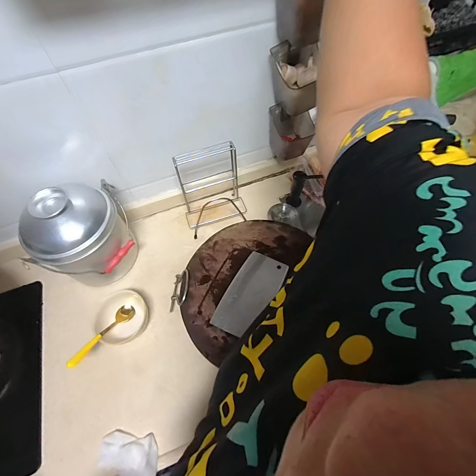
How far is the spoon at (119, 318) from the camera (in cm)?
56.2
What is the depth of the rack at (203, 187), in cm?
69.1
